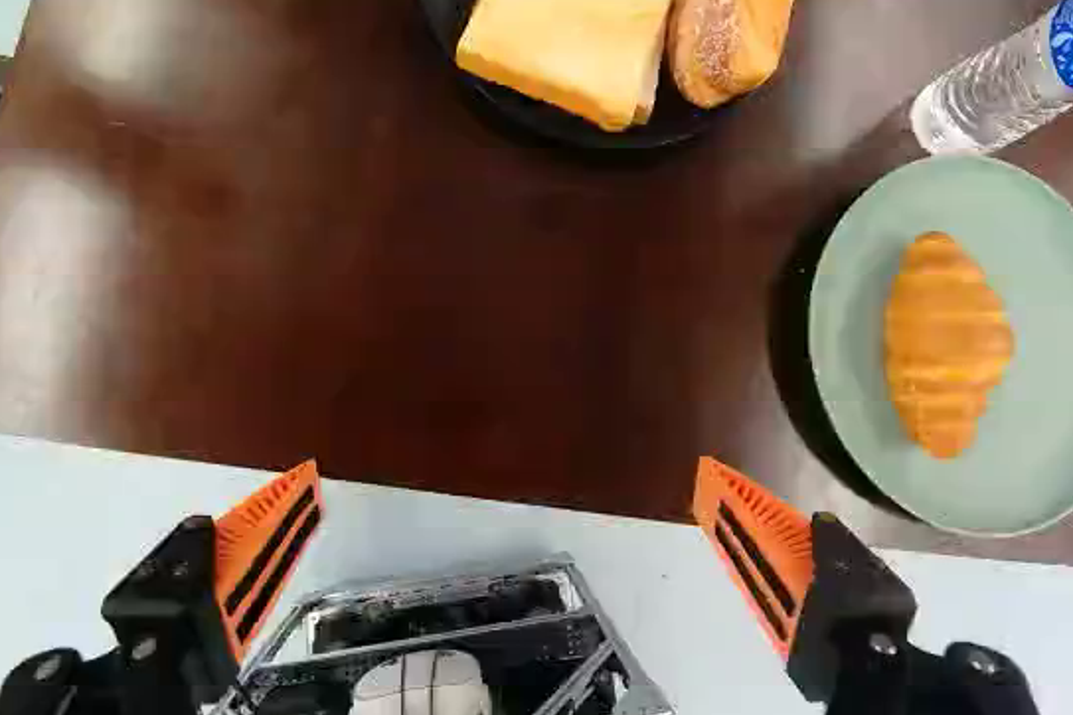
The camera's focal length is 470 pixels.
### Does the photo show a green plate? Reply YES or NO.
YES

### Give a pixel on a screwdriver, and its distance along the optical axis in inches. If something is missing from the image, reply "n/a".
n/a

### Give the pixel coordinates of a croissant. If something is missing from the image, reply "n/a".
column 945, row 346

